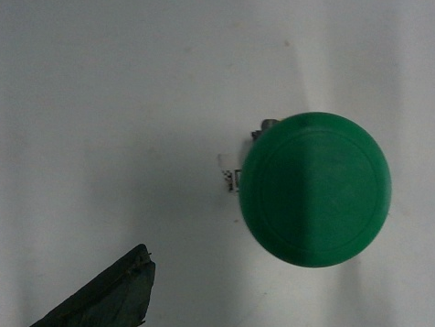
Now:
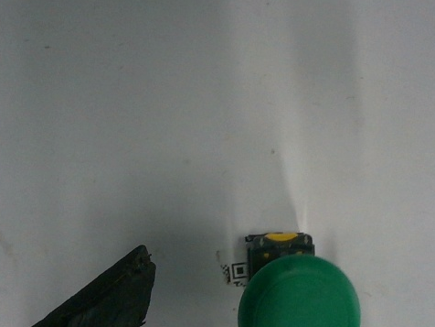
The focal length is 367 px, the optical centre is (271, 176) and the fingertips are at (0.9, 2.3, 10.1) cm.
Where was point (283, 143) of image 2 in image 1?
[299, 34]
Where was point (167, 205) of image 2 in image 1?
[164, 100]
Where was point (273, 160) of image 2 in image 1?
[287, 53]
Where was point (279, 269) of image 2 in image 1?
[290, 127]
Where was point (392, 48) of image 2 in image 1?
out of view
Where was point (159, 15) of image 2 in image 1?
out of view
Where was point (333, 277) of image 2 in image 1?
[360, 139]
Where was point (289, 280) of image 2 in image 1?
[305, 137]
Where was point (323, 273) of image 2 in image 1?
[348, 134]
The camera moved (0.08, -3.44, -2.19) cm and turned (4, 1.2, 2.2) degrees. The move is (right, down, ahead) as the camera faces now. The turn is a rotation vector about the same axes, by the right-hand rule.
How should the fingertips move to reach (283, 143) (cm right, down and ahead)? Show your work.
Match in image 1: (299, 34)
Lens distortion: small
With the camera's turn undone = (299, 34) rotated by (-4, -1.2, -2.2) degrees = (286, 62)
Disparity in y = 62 - 143 = -81 px
Pixels from centre = 62 - 176 = -114 px
Depth = (focal length * move down - pixels from centre * move ahead) / disparity = (367 * (-3.44) - (-114) * (-2.19)) / (-81) = (-1262.48 - 249.66) / (-81) = -1512.14 / (-81) = 18.7 cm
Right of the camera = (x - centre x) * depth / focal length = (283 - 271) * 18.7 / 367 = 0.6 cm
Down from the camera = (y - centre y) * depth / focal length = (143 - 176) * 18.7 / 367 = -1.7 cm
Offset = (right, down, depth) - fingertips = (0.6, -1.7, 18.7) - (0.9, 2.3, 10.1) = (-0.3, -4.0, 8.6) cm
Between the fingers? no
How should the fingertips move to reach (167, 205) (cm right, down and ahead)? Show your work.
Match in image 1: (164, 100)
Lens distortion: small
With the camera's turn undone = (164, 100) rotated by (-4, -1.2, -2.2) degrees = (155, 130)
Disparity in y = 130 - 205 = -75 px
Pixels from centre = 130 - 176 = -46 px
Depth = (focal length * move down - pixels from centre * move ahead) / disparity = (367 * (-3.44) - (-46) * (-2.19)) / (-75) = (-1262.48 - 100.74) / (-75) = -1363.22 / (-75) = 18.2 cm
Right of the camera = (x - centre x) * depth / focal length = (167 - 271) * 18.2 / 367 = -5.2 cm
Down from the camera = (y - centre y) * depth / focal length = (205 - 176) * 18.2 / 367 = 1.4 cm
Offset = (right, down, depth) - fingertips = (-5.2, 1.4, 18.2) - (0.9, 2.3, 10.1) = (-6.1, -0.9, 8.1) cm
Between the fingers? no
